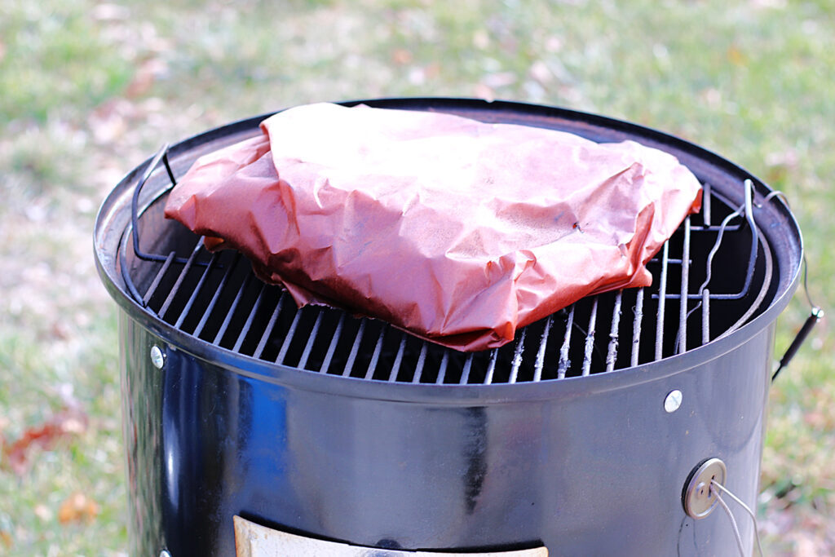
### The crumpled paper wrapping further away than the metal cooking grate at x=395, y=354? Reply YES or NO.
NO

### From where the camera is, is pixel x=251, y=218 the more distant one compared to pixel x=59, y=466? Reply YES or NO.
NO

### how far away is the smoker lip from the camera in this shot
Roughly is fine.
I'd say 83 cm.

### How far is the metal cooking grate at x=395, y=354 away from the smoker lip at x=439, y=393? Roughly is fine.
Roughly 26 cm in a straight line.

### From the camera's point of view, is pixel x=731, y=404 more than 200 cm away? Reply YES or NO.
NO

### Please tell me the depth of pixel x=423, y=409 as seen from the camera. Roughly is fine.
It's about 84 cm away.

